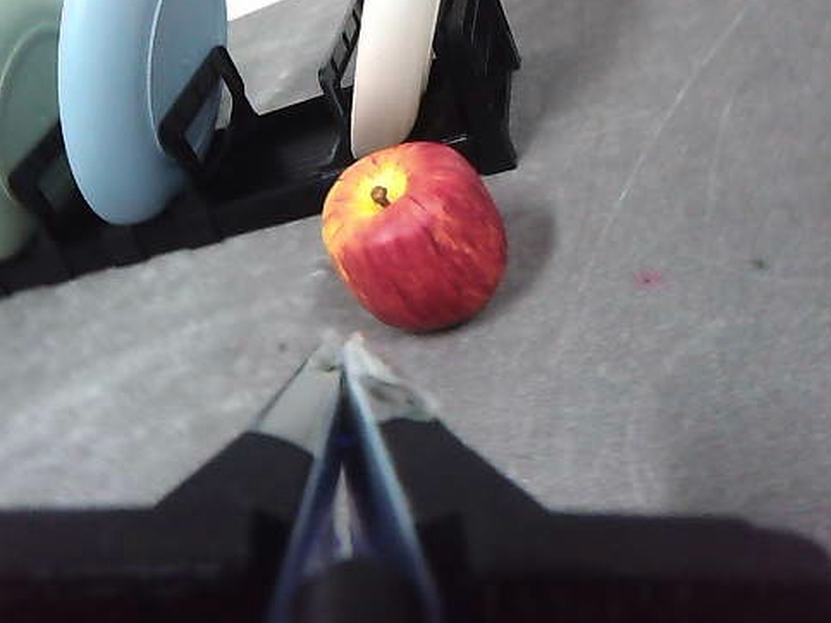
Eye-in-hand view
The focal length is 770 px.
Operator: Using the blue plate seen at x=145, y=7 as the anchor, say whether the apple is right or left of it in the image. Format: JSON
Robot: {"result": "right"}
Operator: If the fingers spread to 4 cm, is the apple narrow enough for them? Format: JSON
Robot: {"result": false}
Operator: If the robot picked up the apple, which way would it have to carry it in the image to reach the blue plate seen at x=145, y=7, down or up? Format: JSON
Robot: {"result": "up"}
